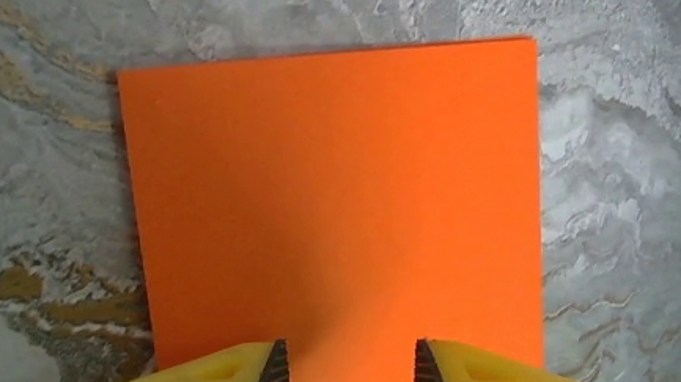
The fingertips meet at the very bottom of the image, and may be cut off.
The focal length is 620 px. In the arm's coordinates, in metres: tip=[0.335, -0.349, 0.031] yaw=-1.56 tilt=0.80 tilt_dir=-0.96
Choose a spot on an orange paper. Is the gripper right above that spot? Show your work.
Orange paper: pixel (337, 203)
Going straight down, the gripper lands at: (303, 351)
Offset right in the picture ≈ 0.006 m
Offset up in the picture ≈ 0.025 m
Picture right, in the arm's axes = (cos(yaw), sin(yaw)) = (cos(-1.56), sin(-1.56)) = (0.011, -1.000)
Picture up, in the arm's axes = (-sin(yaw), cos(yaw)) = (1.000, 0.011)
Move = offset right * picture right + offset up * picture up = 0.006 * (0.011, -1.000) + 0.025 * (1.000, 0.011) = (0.025, -0.006) m
Target = tip + move = (0.335, -0.349) + (0.025, -0.006) = (0.360, -0.355) m
Distance to move = sqrt(0.025^2 + (-0.006)^2) = 0.026 m
Lined up (within 0.02 m)? 0.026 >= 0.02, so no
